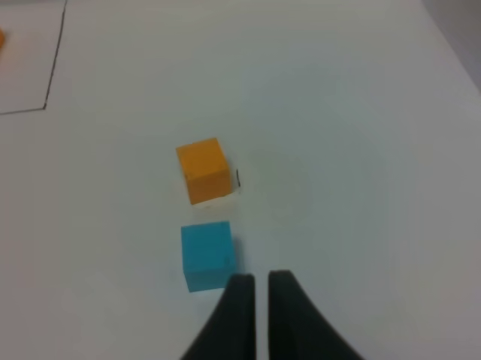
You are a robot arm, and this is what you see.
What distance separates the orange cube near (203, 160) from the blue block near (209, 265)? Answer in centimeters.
About 10.2 cm.
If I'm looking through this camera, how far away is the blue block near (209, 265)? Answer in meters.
Somewhere near 0.347 m.
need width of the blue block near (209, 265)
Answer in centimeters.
I'd estimate 4.0 cm.
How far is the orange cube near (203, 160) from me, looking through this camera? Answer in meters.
About 0.405 m from the camera.
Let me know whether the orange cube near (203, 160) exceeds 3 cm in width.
Yes.
